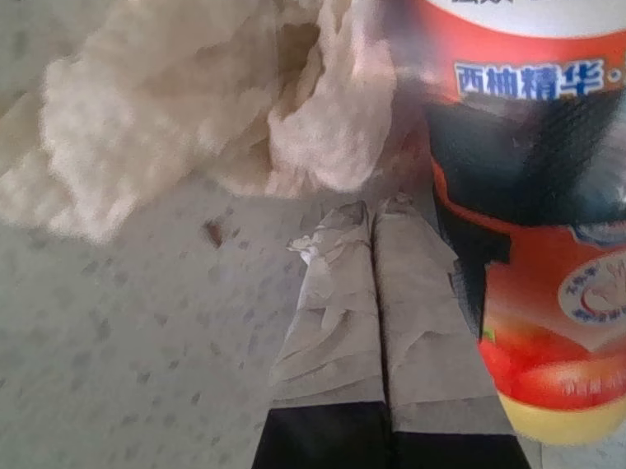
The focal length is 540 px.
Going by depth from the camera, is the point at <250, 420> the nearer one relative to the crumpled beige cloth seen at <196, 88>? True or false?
False
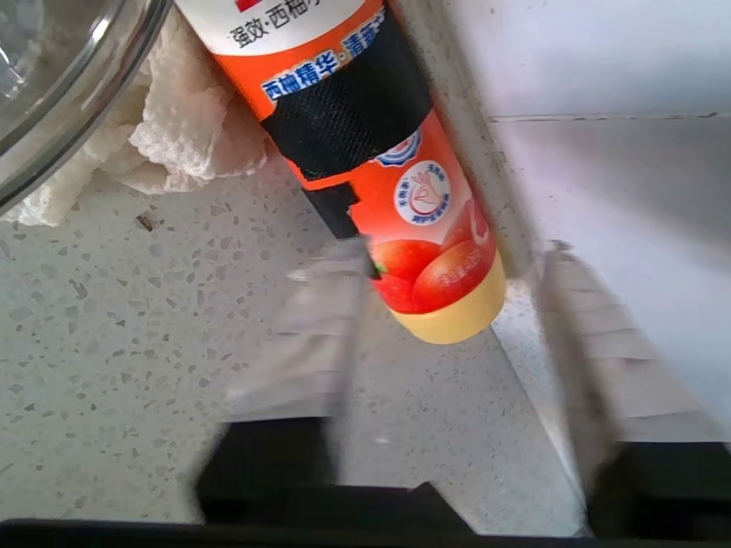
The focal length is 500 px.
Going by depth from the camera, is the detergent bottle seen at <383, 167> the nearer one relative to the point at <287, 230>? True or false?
True
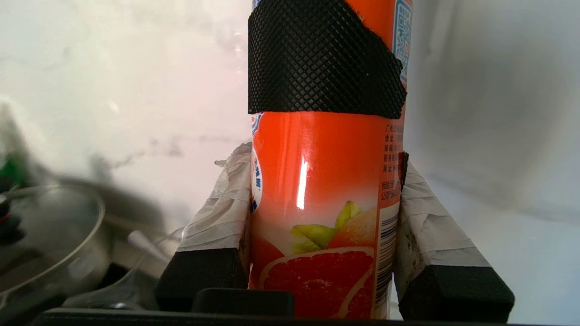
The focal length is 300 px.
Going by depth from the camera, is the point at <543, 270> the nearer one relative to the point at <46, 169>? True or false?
True
